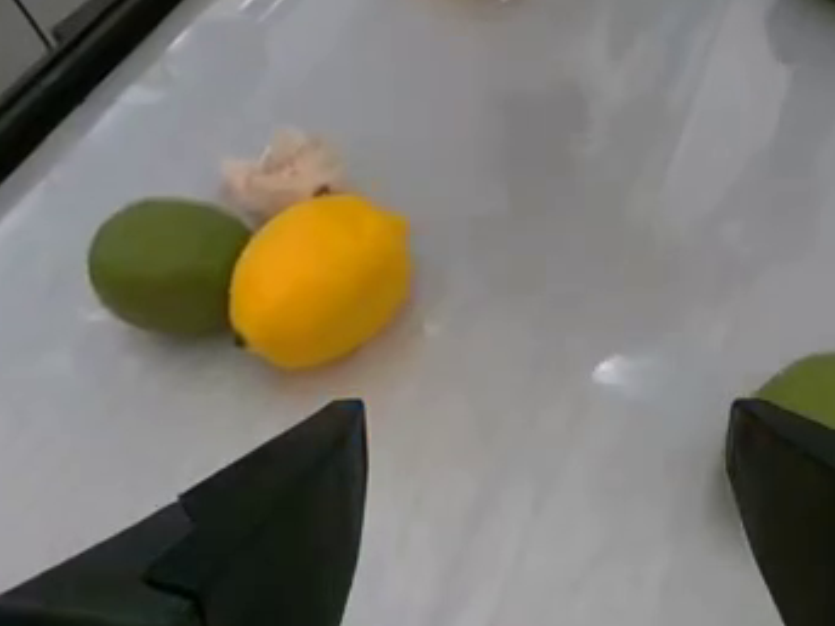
**Question:** For a 4 centimeters opening, is the yellow fruit at (319, 280) narrow enough? Reply YES or NO.
**Answer:** NO

